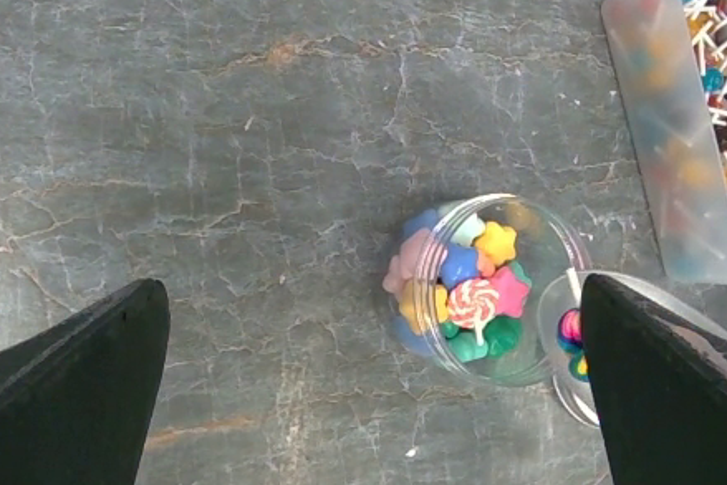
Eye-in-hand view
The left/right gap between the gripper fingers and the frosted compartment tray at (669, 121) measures 15.8 centimetres to the right.
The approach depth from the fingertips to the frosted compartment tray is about 19.6 centimetres.
